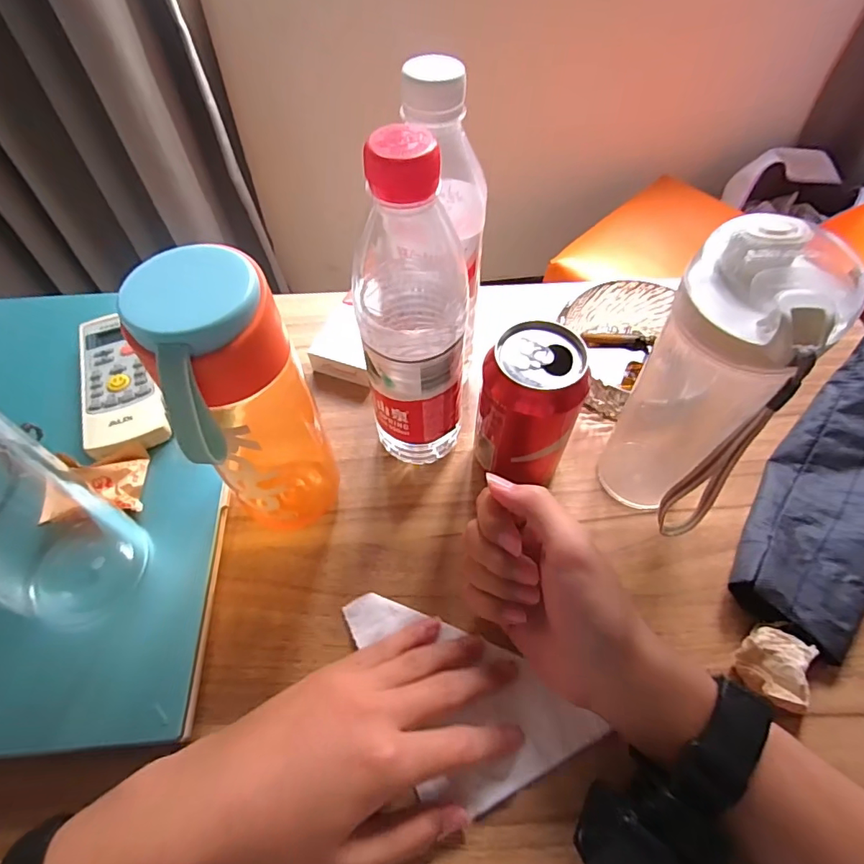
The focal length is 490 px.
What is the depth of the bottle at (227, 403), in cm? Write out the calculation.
Opposite edges: (178, 246), (291, 529)
Real size ≈ 17.2 cm
Apparent size = √((291 − 178)² + (529 − 246)²) = 305 px
Depth = focal length × real size ÷ apparent size = 490 × 17.2 ÷ 305 = 27.6 cm
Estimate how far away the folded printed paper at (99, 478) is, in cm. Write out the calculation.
Opposite edges: (47, 488), (146, 478)
Real size ≈ 6.7 cm
Apparent size = √((146 − 47)² + (488 − 478)²) = 100 px
Depth = focal length × real size ÷ apparent size = 490 × 6.7 ÷ 100 = 32.8 cm
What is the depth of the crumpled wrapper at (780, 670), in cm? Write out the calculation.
Opposite edges: (734, 654), (810, 692)
Real size ≈ 5.0 cm
Apparent size = √((810 − 734)² + (692 − 654)²) = 85 px
Depth = focal length × real size ÷ apparent size = 490 × 5.0 ÷ 85 = 28.8 cm
